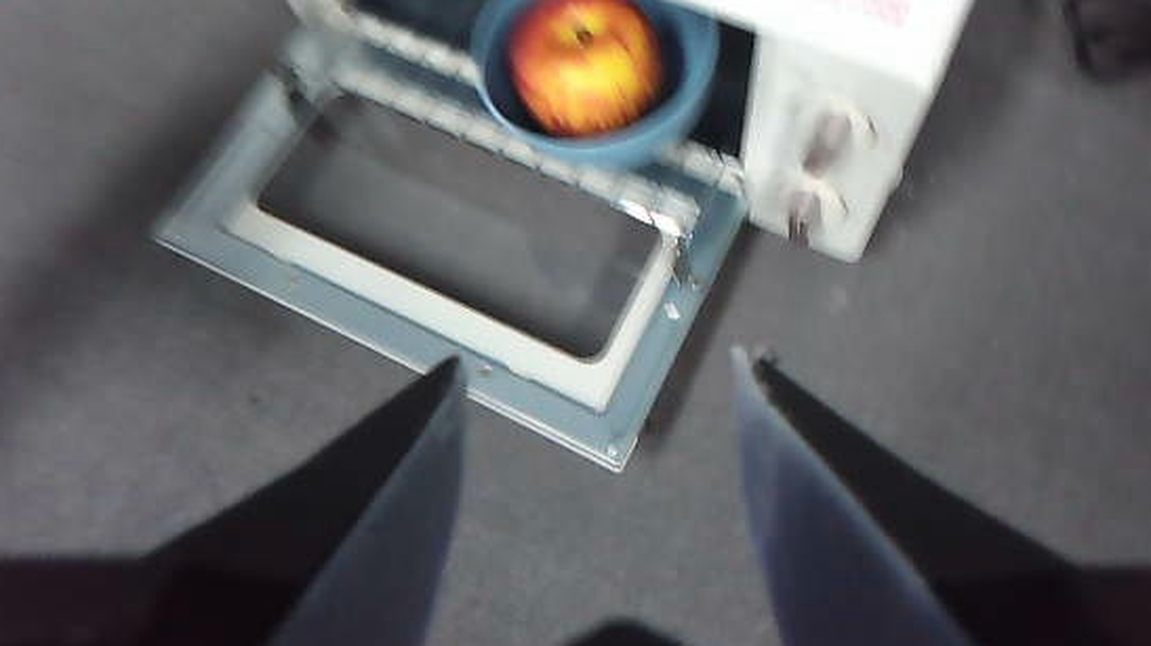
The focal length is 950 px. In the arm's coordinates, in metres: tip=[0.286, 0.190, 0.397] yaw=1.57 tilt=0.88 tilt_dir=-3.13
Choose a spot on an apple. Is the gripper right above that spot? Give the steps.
Apple: pixel (588, 59)
Where the gripper would land: (615, 630)
Gap right in the image ~ -0.013 m
Gap up in the image ~ 0.231 m
Image right, in the arm's axes = (cos(yaw), sin(yaw)) = (cos(1.57), sin(1.57)) = (0.001, 1.000)
Image up, in the arm's axes = (-sin(yaw), cos(yaw)) = (-1.000, 0.001)
Move = gap right * image right + gap up * image up = -0.013 * (0.001, 1.000) + 0.231 * (-1.000, 0.001) = (-0.231, -0.013) m
Target = tip + move = (0.286, 0.190) + (-0.231, -0.013) = (0.055, 0.177) m
Length of the move = sqrt((-0.231)**2 + (-0.013)**2) = 0.231 m
Lined up (within 0.02 m)? 0.231 >= 0.02, so no
